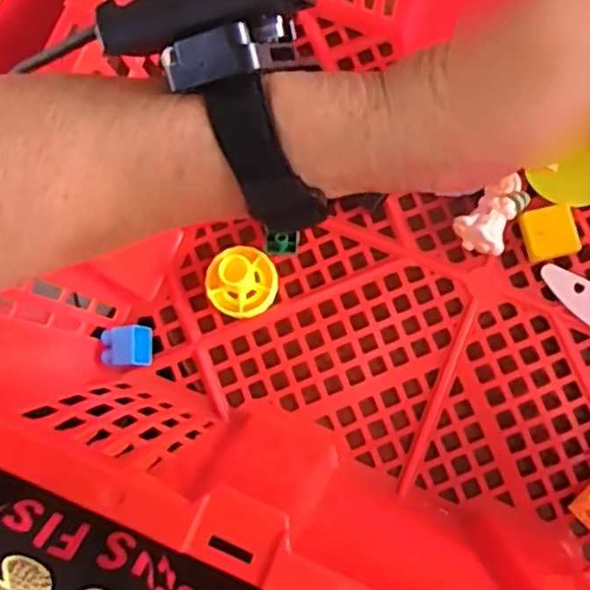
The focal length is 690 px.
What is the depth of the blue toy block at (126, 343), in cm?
43.5
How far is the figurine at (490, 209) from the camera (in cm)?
44.1
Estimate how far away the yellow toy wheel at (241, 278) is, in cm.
43.5
